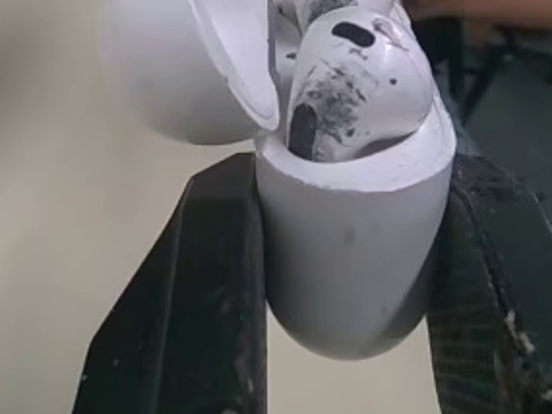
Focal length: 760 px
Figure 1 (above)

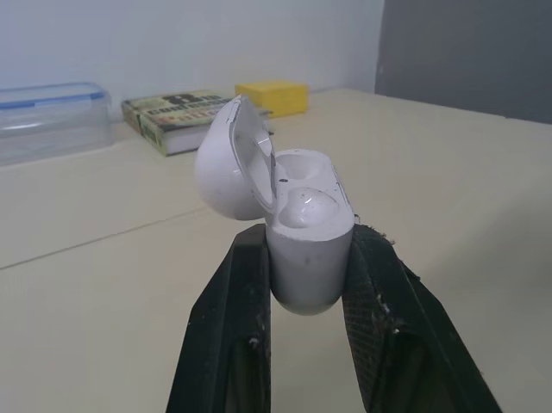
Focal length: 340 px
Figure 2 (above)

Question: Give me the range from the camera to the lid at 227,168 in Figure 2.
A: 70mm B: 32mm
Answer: A

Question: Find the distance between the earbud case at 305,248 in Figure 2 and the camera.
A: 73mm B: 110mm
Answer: A

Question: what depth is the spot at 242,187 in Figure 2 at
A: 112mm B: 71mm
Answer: B

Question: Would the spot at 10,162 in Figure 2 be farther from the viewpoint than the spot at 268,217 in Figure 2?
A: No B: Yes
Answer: B

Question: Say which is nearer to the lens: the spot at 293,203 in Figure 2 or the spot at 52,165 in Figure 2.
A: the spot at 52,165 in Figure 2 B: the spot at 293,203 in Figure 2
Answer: B

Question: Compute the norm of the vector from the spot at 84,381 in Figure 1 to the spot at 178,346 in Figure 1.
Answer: 9mm

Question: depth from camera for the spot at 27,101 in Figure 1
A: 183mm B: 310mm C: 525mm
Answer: B

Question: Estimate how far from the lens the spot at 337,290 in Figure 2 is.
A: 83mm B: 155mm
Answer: A

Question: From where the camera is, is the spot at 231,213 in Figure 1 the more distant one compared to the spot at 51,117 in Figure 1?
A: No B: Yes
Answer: A

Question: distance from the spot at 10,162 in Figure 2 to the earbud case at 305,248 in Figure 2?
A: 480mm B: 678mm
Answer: A

